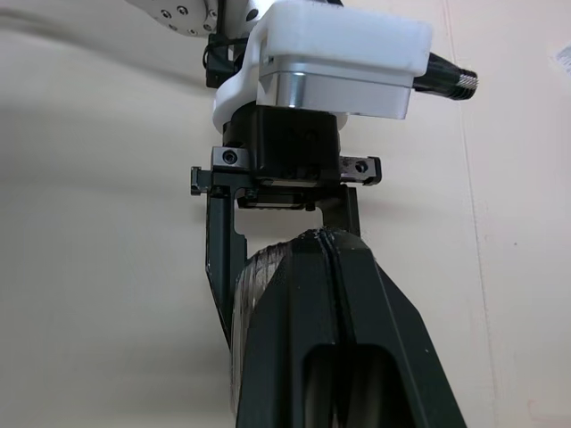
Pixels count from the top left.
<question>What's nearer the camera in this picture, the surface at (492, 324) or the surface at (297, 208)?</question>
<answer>The surface at (297, 208).</answer>
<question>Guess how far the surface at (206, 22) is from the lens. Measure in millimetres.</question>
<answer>185 mm.</answer>
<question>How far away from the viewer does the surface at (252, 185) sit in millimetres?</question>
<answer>146 mm.</answer>
